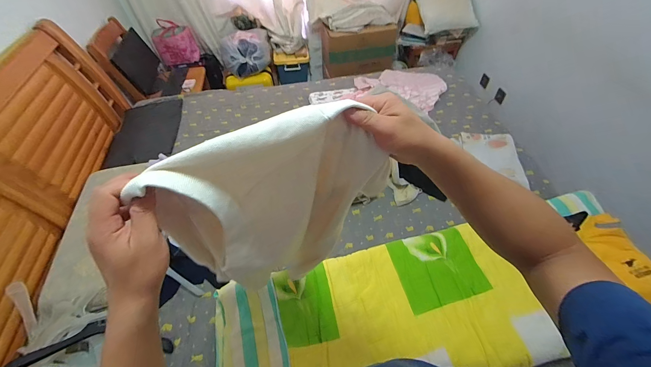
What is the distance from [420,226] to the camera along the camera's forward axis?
1.287m

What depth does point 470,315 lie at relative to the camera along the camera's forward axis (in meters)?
0.952

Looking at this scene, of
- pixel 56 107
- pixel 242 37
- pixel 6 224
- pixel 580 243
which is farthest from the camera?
pixel 242 37

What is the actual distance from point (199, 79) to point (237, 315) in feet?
7.414

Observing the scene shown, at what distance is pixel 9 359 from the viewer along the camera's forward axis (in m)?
1.011

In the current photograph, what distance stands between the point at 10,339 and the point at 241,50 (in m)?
2.090

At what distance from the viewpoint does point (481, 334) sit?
2.992 feet

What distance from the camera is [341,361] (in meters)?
0.879

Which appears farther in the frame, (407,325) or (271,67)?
(271,67)

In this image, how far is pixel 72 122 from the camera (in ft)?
4.848

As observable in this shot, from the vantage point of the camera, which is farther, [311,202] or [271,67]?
[271,67]

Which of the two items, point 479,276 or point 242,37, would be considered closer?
point 479,276

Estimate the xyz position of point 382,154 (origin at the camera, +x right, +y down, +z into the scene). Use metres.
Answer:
(0.076, -0.039, 0.366)

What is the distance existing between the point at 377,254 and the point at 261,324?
19.32 inches

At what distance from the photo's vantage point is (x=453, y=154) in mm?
343

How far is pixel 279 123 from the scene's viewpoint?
30.8 centimetres

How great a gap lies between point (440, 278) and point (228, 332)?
784mm

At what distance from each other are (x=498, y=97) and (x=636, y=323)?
2578mm

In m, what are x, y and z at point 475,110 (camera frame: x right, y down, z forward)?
(0.942, -0.461, 1.744)

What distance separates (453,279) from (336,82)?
4.944 ft

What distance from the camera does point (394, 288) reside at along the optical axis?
3.325 feet

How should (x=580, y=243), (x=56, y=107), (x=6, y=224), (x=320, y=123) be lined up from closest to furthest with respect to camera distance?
1. (x=320, y=123)
2. (x=580, y=243)
3. (x=6, y=224)
4. (x=56, y=107)

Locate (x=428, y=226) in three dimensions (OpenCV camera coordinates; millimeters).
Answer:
(474, 199, 1281)
